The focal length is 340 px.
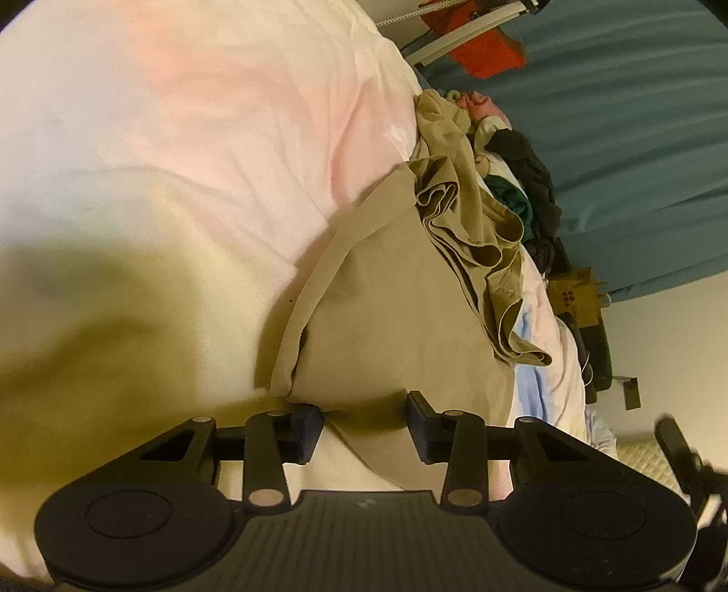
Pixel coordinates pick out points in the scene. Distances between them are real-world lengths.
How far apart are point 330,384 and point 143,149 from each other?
123 mm

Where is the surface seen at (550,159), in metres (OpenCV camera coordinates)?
(0.839, -0.714, 1.273)

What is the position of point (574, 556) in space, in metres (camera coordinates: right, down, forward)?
(0.034, 0.040, 0.037)

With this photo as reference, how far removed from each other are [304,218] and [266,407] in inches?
3.56

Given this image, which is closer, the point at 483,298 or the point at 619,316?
the point at 483,298

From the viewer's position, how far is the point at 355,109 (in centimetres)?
22.8

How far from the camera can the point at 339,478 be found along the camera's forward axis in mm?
145

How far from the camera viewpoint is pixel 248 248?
5.17 inches

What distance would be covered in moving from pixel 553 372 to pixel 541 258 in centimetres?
73.3

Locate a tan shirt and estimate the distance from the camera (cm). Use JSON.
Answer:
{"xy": [396, 310], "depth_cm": 16.9}

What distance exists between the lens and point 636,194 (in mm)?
1176

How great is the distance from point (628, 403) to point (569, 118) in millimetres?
1422

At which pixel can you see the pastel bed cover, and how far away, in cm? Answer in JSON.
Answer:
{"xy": [182, 150], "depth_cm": 11.3}

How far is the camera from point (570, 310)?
1510 millimetres

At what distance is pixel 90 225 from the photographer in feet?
0.266

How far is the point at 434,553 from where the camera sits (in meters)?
0.045

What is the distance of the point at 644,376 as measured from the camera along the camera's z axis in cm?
133.7

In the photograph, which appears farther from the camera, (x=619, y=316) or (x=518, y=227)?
(x=619, y=316)
